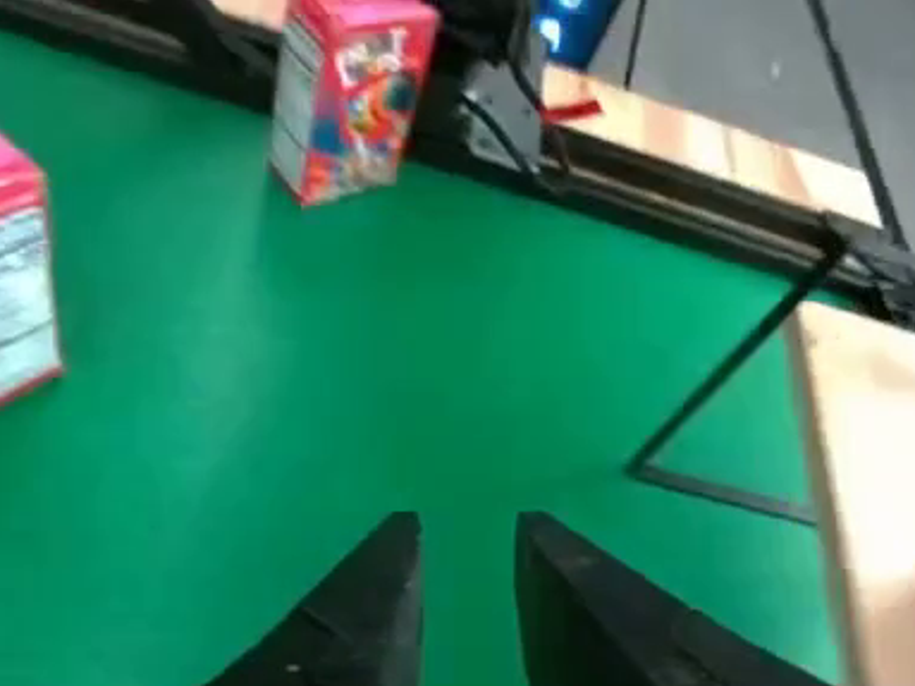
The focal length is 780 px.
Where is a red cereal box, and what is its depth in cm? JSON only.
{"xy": [354, 53], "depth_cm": 41.2}
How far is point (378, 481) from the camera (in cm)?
39.5
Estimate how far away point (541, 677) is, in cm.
9.2
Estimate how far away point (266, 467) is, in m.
0.383
